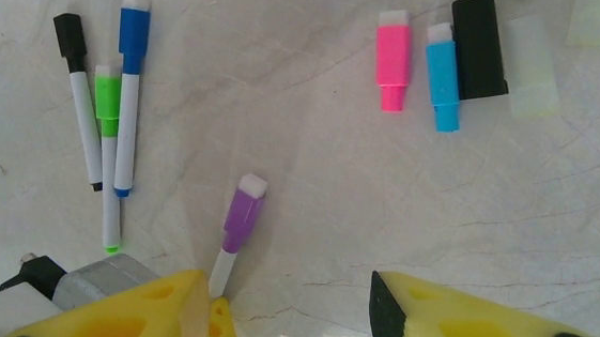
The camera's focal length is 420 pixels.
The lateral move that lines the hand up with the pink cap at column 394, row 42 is 4 cm right.
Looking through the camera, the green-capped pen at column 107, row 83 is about 24 cm away.
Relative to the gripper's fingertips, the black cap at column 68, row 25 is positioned 13 cm left, 2 cm up and 18 cm forward.
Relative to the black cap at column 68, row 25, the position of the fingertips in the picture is lower.
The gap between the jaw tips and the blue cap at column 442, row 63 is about 11 cm.
